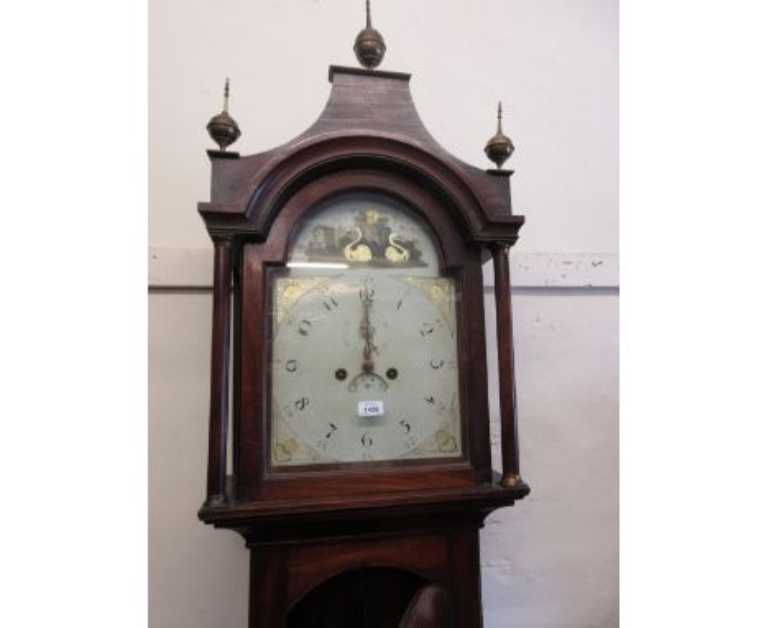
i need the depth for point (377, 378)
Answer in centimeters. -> 86.5 centimetres
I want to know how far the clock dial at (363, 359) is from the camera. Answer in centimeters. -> 86.2 centimetres
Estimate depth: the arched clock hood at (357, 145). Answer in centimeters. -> 85.2 centimetres
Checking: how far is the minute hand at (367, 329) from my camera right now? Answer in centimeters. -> 86.9 centimetres
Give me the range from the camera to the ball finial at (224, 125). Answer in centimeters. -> 80.8 centimetres
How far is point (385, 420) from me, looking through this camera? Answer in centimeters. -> 86.3 centimetres
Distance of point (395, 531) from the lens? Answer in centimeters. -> 85.0 centimetres
